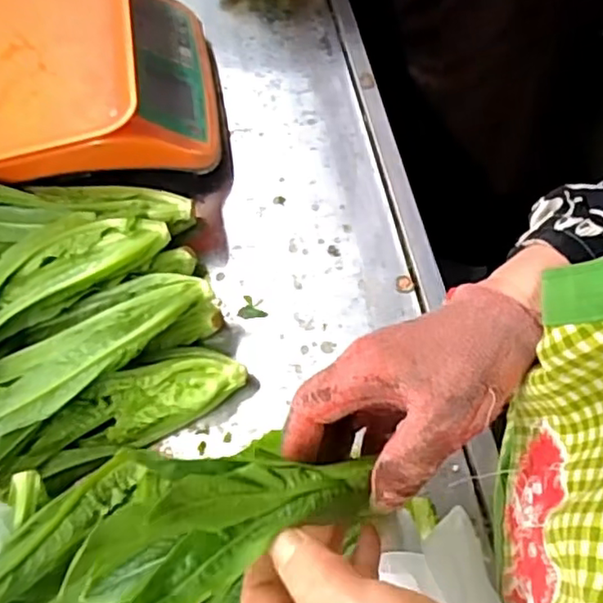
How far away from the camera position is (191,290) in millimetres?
505

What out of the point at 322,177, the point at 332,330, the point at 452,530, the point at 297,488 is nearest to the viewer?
the point at 297,488

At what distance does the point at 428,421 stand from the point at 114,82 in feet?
1.350

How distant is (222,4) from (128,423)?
515 millimetres

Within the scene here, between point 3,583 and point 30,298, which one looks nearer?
point 3,583

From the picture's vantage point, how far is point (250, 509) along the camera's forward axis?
0.921ft

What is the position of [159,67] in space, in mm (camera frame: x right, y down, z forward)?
(-138, -230, 608)

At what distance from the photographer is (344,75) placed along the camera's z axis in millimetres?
663

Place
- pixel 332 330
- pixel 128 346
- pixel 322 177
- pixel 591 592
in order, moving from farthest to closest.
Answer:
pixel 322 177 → pixel 332 330 → pixel 128 346 → pixel 591 592

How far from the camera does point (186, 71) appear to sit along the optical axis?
0.627 meters

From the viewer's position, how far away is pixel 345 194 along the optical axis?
1.948ft

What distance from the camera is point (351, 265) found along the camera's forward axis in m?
0.561

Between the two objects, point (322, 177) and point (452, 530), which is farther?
point (322, 177)

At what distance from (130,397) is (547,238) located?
330mm

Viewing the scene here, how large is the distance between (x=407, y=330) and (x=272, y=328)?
0.821 ft

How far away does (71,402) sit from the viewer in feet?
1.581

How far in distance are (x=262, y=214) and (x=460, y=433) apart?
0.361 metres

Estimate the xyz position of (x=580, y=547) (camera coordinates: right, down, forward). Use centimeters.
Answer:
(9.6, 8.4, 21.6)

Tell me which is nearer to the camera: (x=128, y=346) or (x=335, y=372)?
(x=335, y=372)

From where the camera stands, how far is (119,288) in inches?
20.41

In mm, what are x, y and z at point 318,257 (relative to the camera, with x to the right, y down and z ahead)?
(16, -41, 569)

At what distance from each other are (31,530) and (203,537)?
0.508ft

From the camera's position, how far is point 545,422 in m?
0.308
